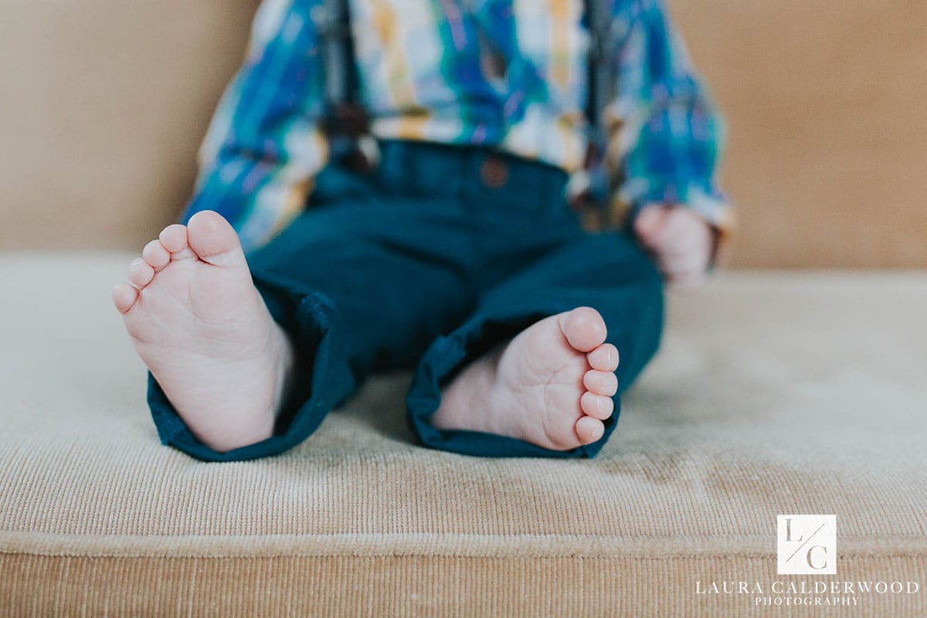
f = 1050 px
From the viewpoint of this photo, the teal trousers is 650 mm away.
